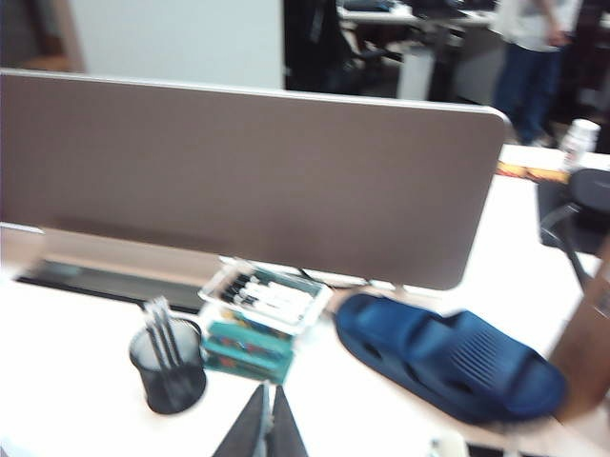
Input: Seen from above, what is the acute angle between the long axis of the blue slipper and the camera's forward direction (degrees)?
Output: 50°.
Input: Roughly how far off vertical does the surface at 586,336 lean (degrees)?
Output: 2°.
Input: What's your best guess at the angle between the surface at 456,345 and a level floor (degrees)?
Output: 37°.
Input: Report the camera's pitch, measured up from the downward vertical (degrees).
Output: 54°.
